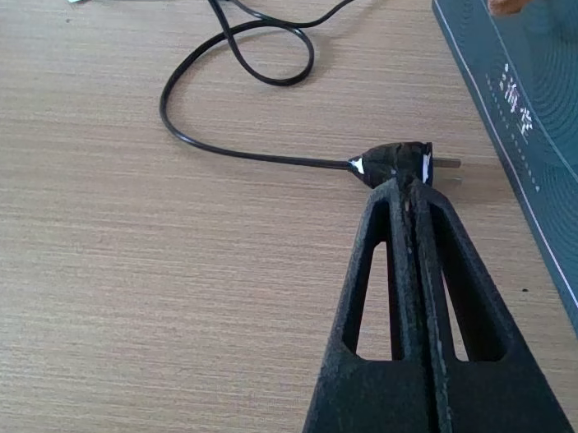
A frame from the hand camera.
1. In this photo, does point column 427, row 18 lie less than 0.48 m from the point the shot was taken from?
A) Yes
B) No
A) Yes
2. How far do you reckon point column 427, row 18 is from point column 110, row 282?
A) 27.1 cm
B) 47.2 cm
A) 27.1 cm
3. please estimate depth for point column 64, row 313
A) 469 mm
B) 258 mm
B) 258 mm
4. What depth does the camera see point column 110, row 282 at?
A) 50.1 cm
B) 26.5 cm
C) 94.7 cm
B) 26.5 cm
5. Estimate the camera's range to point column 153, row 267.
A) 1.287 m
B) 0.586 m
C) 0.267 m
C) 0.267 m
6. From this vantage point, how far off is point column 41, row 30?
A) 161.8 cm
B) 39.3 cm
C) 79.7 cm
B) 39.3 cm
